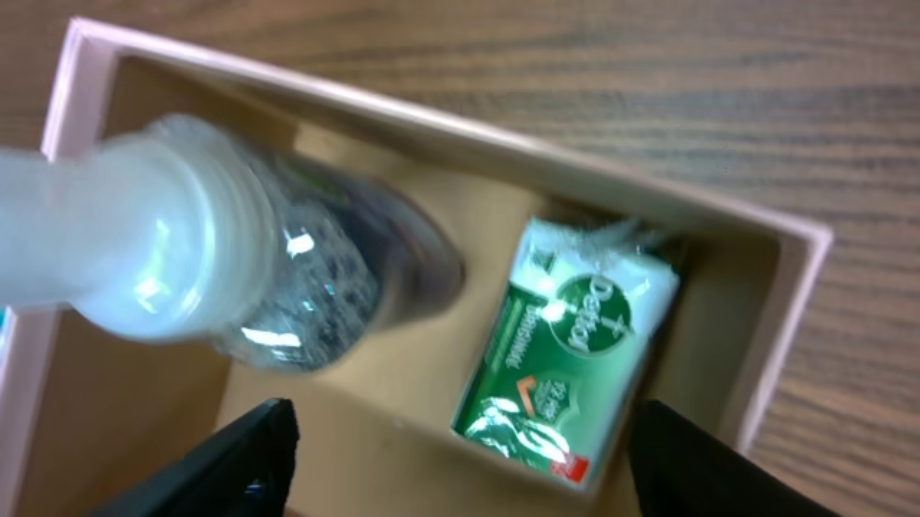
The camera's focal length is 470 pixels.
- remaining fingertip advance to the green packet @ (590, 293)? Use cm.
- ~7.0 cm.
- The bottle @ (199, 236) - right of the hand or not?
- Nope.
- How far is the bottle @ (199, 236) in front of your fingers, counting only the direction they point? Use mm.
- ~6 mm.
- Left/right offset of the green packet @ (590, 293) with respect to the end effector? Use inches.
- 1.8 in to the right.
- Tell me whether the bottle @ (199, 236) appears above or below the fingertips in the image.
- Above.
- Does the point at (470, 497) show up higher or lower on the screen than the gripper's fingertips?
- Lower.
